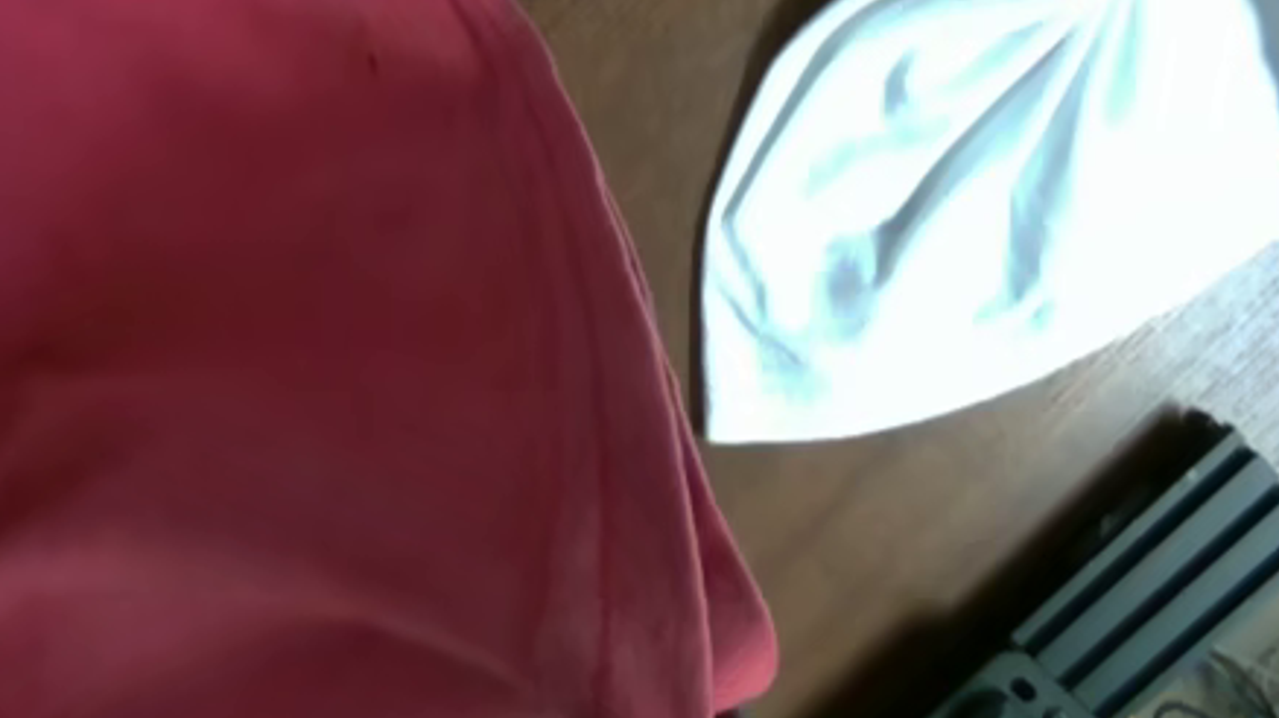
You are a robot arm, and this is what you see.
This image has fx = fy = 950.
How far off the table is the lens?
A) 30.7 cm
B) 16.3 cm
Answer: A)
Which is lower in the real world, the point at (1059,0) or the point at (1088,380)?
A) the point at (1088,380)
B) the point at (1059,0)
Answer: A)
